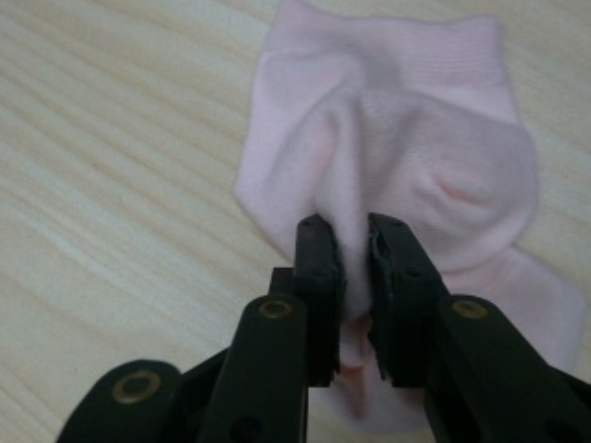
real distance the point at <340, 191> to the sock at <401, 139> - 0.019 m
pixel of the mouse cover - not in frame
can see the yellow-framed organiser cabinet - no
